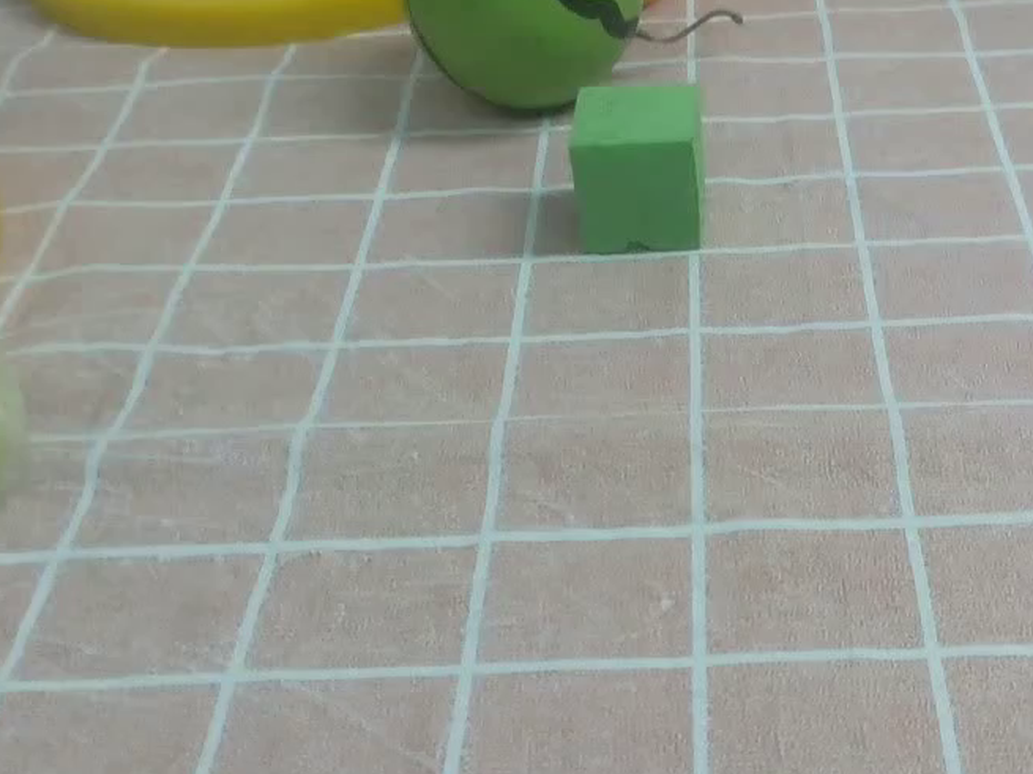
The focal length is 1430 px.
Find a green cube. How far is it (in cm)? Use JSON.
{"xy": [637, 131], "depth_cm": 40.2}
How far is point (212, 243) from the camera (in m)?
0.436
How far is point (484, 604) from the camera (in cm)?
32.3
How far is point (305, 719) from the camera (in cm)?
30.0
